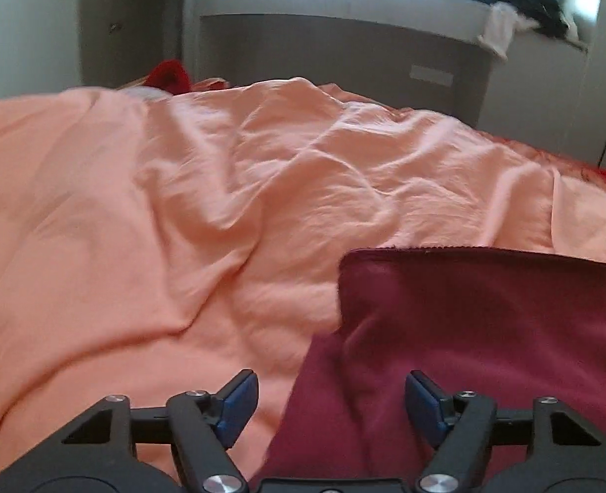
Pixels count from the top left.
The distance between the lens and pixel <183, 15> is 1370 mm.
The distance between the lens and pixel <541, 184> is 472 mm.
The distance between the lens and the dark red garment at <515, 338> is 178 mm.
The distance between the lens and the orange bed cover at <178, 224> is 362 mm.
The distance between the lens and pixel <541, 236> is 371 mm.
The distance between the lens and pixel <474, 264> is 204 mm.
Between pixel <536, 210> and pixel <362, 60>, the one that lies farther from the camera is pixel <362, 60>.
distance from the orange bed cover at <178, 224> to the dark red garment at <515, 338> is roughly 314 mm
